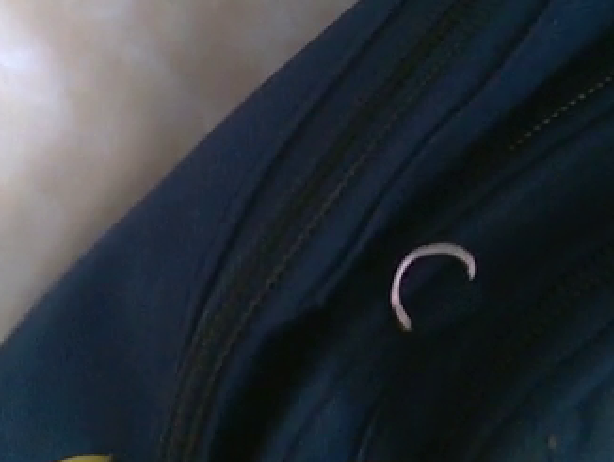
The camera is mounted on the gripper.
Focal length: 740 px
| the surface at 83,193 camera distance | 154 mm |
| depth of the surface at 270,74 | 161 mm |
| depth at the surface at 25,247 | 152 mm |
| sensor-to-surface at 300,29 distance | 160 mm |
| dist the surface at 66,95 to the surface at 25,247 | 34 mm |
| spatial distance the surface at 129,112 to the surface at 83,193 | 20 mm |
| measured depth of the surface at 66,95 | 147 mm |
